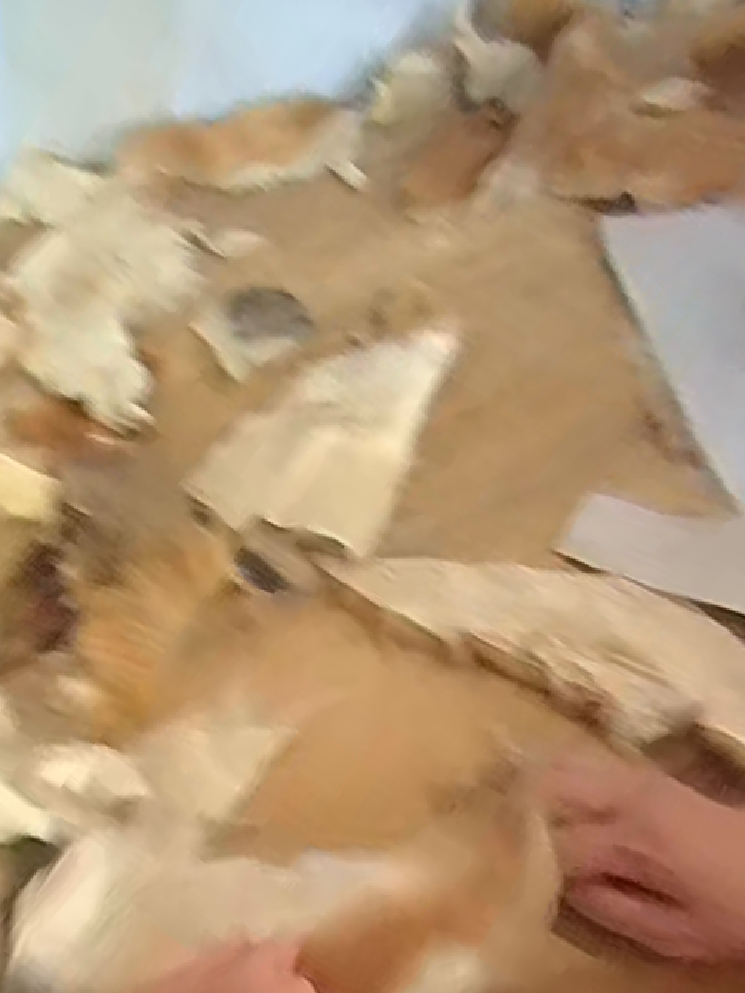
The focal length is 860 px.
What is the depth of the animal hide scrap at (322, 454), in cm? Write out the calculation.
Edges: (444, 323), (348, 555)
Actual size ≈ 17.6 cm
Size in pixels = √((444 - 348)² + (555 - 323)²) = 251 px
Distance = focal length · actual size / size in pixels = 860 · 17.6 / 251 = 60.3 cm
